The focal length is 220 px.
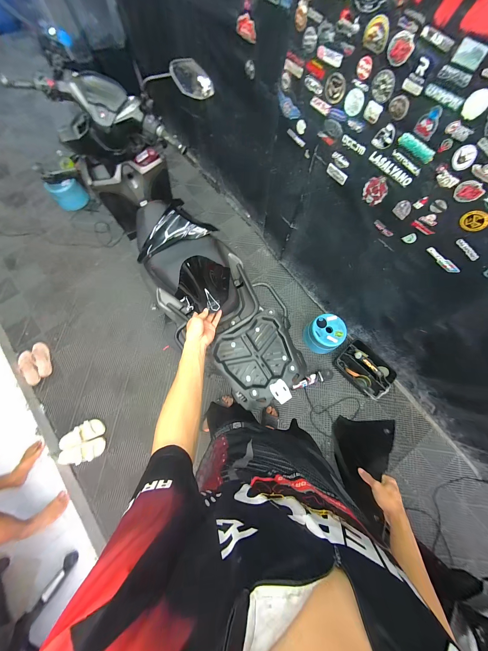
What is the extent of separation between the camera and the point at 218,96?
1453mm

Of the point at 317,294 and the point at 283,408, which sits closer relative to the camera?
the point at 283,408

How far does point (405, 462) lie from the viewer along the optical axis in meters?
1.363

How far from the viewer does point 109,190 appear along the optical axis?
1.150 metres

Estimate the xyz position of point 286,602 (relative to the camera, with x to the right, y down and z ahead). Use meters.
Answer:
(0.032, 0.211, 0.168)

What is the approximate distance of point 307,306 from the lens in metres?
1.698

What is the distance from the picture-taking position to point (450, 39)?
1.748ft

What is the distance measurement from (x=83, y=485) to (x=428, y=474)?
209.7 cm

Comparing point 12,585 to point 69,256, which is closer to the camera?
point 12,585

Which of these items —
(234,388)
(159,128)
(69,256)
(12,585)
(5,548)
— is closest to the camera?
(234,388)

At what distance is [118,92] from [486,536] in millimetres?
2878

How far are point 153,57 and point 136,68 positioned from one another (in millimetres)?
210

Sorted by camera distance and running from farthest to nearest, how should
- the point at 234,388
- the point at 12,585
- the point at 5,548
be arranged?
1. the point at 5,548
2. the point at 12,585
3. the point at 234,388

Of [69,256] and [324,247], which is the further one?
[69,256]

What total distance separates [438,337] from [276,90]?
1.391 metres

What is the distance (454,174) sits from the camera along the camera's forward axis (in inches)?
26.15

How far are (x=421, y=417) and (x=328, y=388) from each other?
2.059 feet

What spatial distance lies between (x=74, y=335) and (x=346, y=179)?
6.206ft

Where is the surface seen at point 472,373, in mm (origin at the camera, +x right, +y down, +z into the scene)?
(1126, 235, 1083)

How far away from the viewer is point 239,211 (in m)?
1.941

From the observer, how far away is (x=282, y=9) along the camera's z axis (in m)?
0.757

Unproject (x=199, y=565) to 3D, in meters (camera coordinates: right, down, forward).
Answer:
(-0.041, 0.224, 0.205)

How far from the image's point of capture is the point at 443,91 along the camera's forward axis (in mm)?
594
